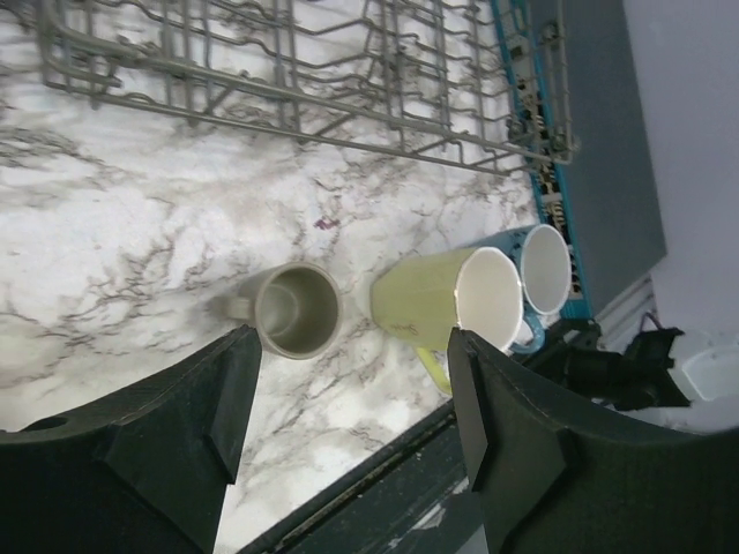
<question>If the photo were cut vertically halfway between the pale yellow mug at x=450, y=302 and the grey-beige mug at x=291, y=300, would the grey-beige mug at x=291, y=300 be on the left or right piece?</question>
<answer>left</answer>
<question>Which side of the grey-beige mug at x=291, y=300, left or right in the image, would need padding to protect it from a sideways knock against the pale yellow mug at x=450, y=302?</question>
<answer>right</answer>
